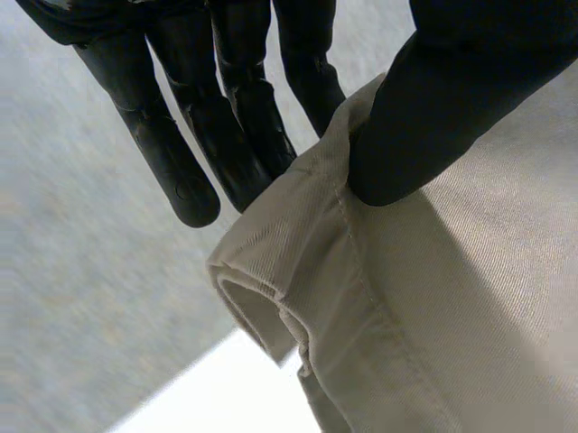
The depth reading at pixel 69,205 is 25 inches.
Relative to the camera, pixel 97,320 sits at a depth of 26 inches.
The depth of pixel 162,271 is 27 inches.
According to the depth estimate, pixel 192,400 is 24 inches from the camera.
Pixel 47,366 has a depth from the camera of 25 inches.
